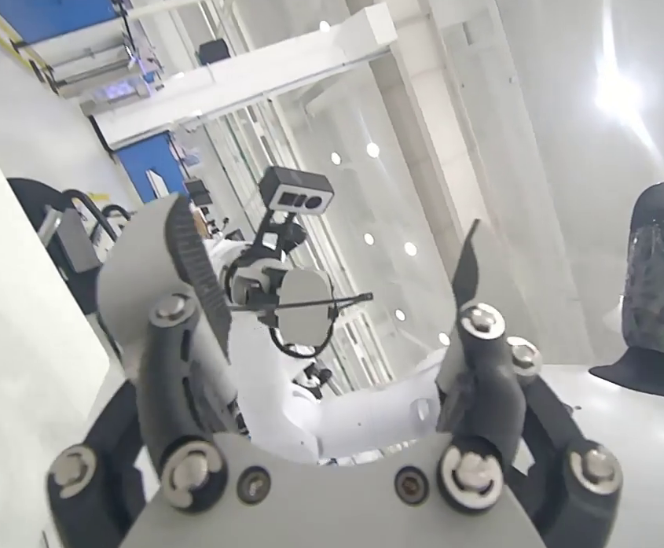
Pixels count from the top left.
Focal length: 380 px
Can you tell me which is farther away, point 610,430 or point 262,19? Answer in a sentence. Of point 610,430 and point 262,19, the one sitting further away is point 262,19.
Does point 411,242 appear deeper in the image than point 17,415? yep
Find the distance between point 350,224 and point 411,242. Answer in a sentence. Point 350,224 and point 411,242 sit about 1.31 meters from each other.
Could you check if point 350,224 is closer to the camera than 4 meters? nope
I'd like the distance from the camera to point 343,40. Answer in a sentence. The distance from the camera to point 343,40 comes out to 4.11 meters.
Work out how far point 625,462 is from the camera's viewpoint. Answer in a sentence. Seen from the camera, point 625,462 lies at a depth of 0.31 meters.
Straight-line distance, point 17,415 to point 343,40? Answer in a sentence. Measured point to point, point 17,415 and point 343,40 are 4.73 meters apart.
